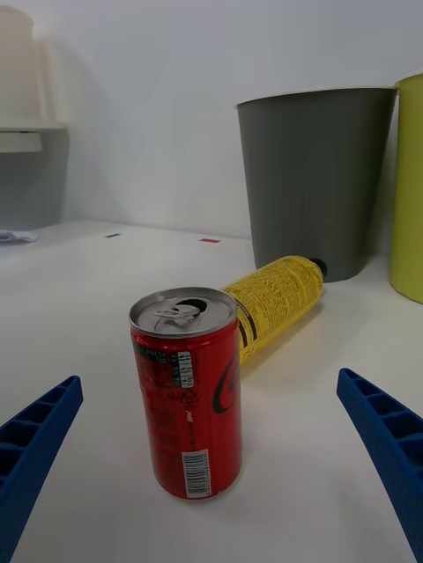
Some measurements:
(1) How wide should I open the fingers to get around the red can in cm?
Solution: 4.7
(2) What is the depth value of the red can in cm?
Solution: 15.2
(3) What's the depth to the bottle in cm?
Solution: 29.3
